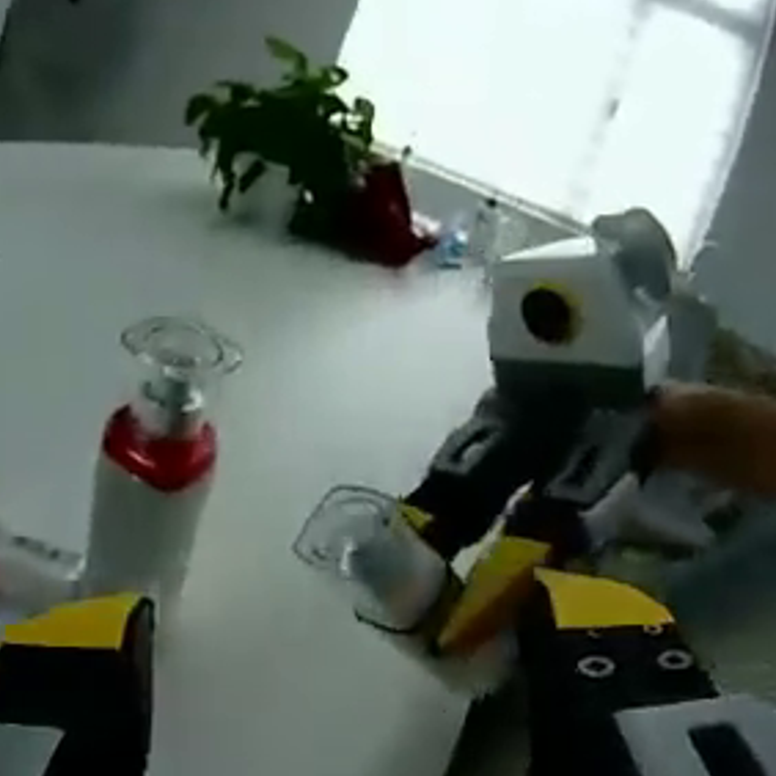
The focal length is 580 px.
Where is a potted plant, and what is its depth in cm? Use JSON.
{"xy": [293, 125], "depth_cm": 101.3}
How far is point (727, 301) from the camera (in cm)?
202.0
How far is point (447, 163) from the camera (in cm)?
247.7
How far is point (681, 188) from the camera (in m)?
2.087
